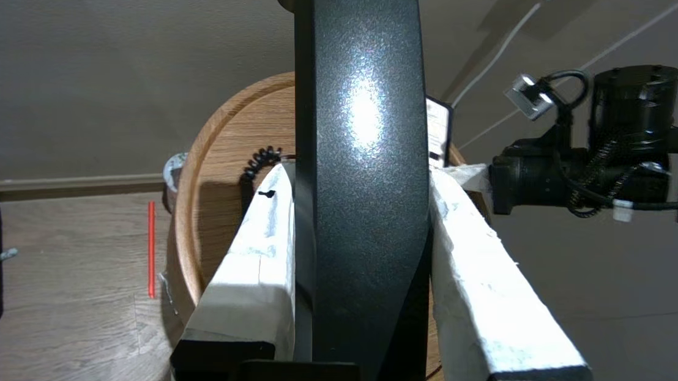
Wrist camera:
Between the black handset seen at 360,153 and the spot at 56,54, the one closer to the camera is the black handset seen at 360,153.
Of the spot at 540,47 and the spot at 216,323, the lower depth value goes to the spot at 216,323.
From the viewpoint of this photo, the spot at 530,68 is 0.805 metres away.
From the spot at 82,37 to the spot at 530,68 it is 0.771 metres.
